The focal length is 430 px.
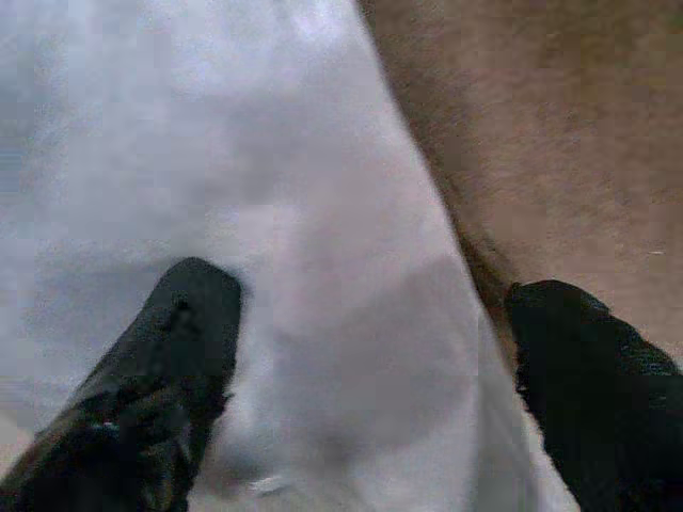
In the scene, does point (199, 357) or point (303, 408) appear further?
point (303, 408)

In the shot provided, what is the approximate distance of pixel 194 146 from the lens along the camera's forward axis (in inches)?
3.29

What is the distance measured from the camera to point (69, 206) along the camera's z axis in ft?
0.283

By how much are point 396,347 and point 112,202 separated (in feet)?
0.237

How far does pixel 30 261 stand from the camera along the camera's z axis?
0.294 ft

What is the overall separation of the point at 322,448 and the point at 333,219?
0.058m

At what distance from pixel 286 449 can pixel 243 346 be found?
0.092 feet

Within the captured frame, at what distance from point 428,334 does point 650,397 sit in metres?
0.054

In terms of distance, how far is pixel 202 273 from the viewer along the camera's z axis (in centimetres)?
8.2

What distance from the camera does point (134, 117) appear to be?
82 mm

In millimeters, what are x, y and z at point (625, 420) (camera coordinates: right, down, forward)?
(41, 24, 62)

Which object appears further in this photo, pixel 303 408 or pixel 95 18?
pixel 303 408

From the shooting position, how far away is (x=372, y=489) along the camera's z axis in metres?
0.110

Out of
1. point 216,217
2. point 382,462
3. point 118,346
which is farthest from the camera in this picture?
point 382,462

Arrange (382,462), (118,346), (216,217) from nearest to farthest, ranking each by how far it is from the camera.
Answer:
(118,346)
(216,217)
(382,462)

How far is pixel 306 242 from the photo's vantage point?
96 millimetres

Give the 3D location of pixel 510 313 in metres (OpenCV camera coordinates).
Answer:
(0.039, 0.014, 0.100)

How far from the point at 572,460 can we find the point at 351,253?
0.057 metres

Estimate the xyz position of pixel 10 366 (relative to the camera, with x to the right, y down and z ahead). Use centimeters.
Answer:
(-7.4, 2.5, 9.6)

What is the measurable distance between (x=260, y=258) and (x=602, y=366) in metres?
0.068

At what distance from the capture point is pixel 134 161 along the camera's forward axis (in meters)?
0.084

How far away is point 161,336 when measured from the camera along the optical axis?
0.220ft

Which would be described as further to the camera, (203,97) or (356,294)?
(356,294)
